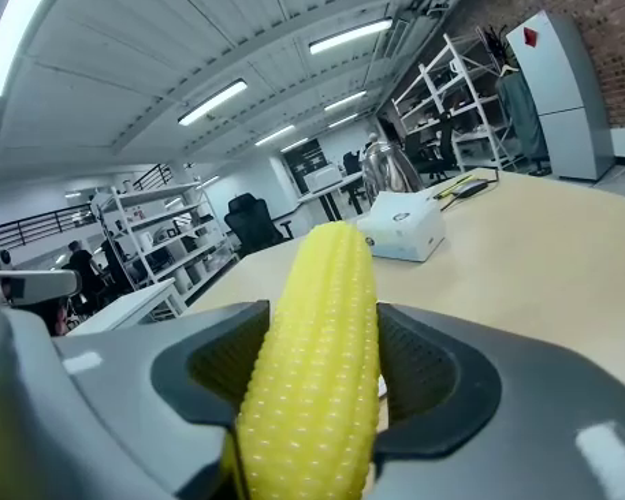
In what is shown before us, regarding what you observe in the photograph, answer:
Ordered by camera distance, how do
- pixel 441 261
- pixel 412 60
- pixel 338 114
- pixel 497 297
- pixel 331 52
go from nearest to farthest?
1. pixel 497 297
2. pixel 441 261
3. pixel 331 52
4. pixel 412 60
5. pixel 338 114

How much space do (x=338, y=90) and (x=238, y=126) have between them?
246.1 centimetres

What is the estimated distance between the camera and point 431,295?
0.814 ft

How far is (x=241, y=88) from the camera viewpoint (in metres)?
2.135

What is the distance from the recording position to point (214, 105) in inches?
90.16

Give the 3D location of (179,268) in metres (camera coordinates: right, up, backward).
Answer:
(-2.020, -0.350, -2.947)

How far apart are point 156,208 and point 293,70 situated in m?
4.947

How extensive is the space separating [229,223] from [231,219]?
0.181 feet

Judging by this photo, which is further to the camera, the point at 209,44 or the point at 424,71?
the point at 424,71

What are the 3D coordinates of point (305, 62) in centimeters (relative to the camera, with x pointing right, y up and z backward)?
(-16.2, 309.9, -254.9)

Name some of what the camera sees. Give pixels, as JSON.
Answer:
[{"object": "corn cob", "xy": [307, 392]}]

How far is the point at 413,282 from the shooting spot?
0.950 ft

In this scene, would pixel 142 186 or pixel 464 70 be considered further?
pixel 142 186

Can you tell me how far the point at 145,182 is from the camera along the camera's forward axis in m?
6.679

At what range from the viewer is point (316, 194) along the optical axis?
2.363 metres

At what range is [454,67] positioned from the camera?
1669 millimetres

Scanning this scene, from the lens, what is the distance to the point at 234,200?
88.74 inches

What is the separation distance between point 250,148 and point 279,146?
719 millimetres
